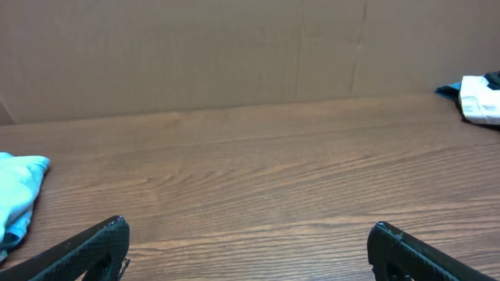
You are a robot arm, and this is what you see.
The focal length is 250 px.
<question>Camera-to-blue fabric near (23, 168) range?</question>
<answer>358 millimeters or so.</answer>
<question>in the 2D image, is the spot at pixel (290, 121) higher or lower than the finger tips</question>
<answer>The spot at pixel (290, 121) is higher in the 2D image.</answer>
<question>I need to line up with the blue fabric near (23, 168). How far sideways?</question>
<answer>Something like 324 millimeters to the left.</answer>
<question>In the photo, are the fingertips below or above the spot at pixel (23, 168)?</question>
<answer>In the photo, the fingertips are below the spot at pixel (23, 168).</answer>
